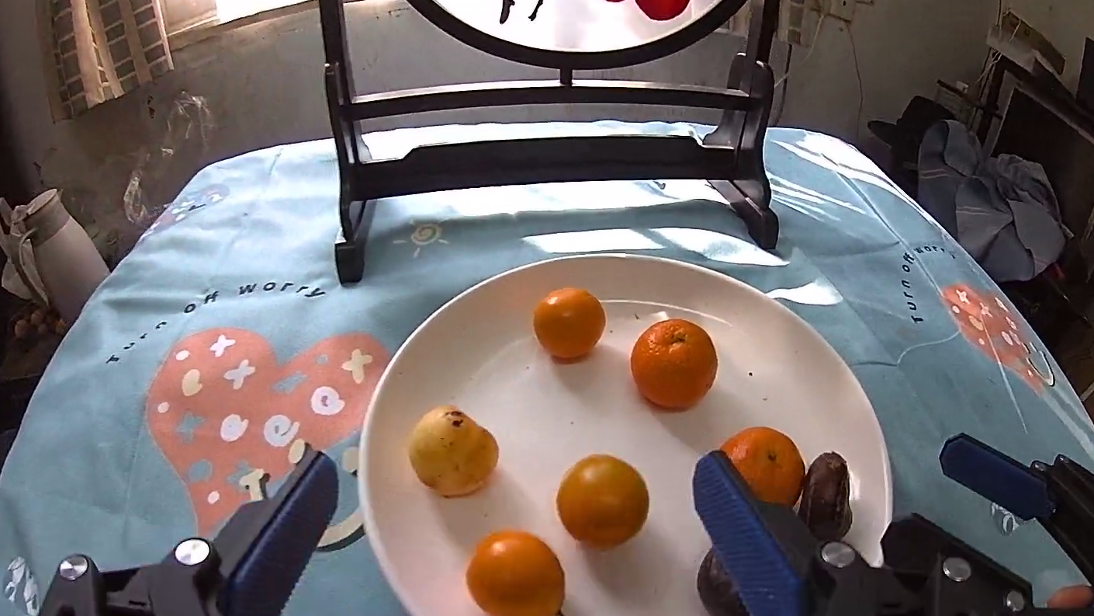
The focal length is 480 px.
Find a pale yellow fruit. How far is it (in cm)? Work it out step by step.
Pixel: (452, 450)
Edges: (414, 427), (487, 480)
Apparent size = sqrt((487 - 414)^2 + (480 - 427)^2) = 90 px
Actual size: about 3.8 cm
Depth = focal length * actual size / apparent size = 480 * 3.8 / 90 = 20.3 cm
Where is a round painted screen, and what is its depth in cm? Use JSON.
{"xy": [560, 154], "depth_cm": 37.1}
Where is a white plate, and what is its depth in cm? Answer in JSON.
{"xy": [530, 402], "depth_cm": 24.8}
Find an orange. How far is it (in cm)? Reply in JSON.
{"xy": [517, 578], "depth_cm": 15.2}
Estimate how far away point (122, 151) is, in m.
0.795
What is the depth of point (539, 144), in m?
0.366
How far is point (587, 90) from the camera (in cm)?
33.3
